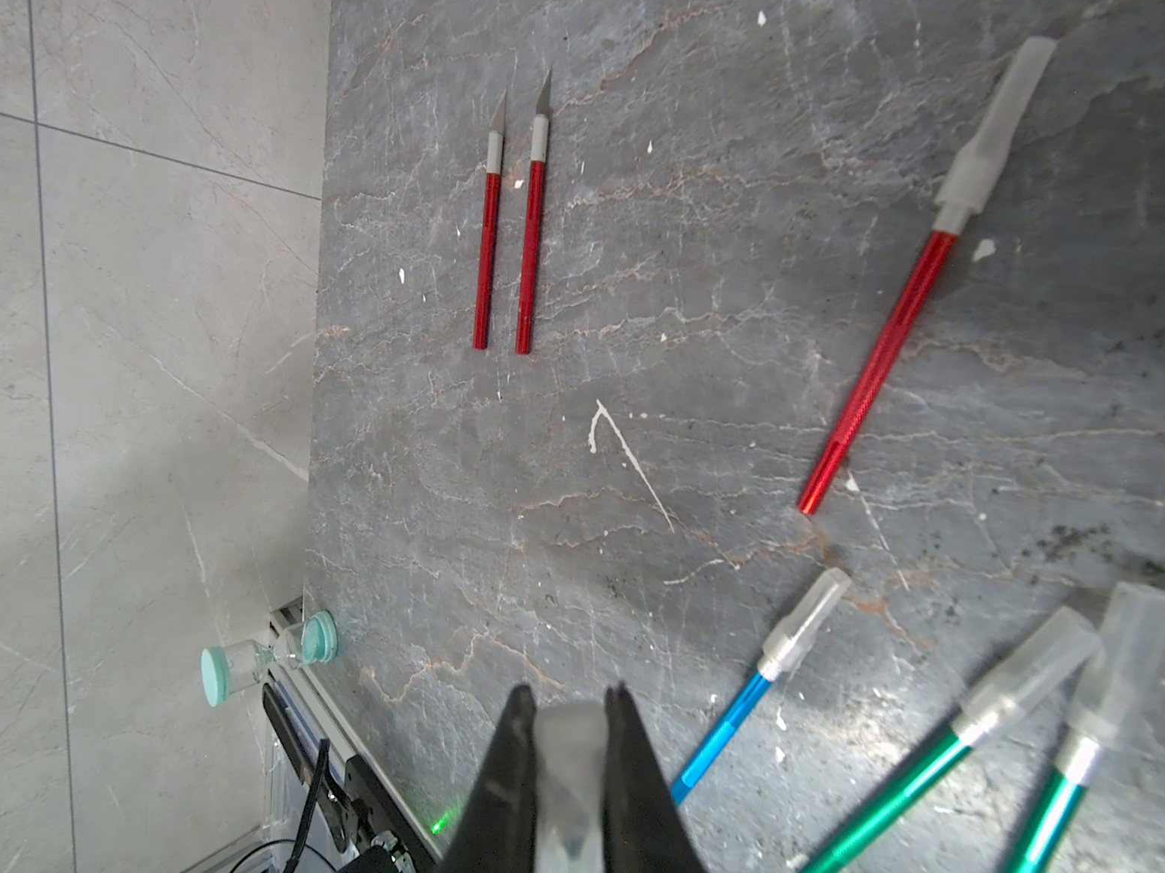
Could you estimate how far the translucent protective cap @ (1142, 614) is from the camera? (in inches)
Approximately 5.0in.
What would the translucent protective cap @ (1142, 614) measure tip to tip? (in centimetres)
It comes to about 4.0cm.
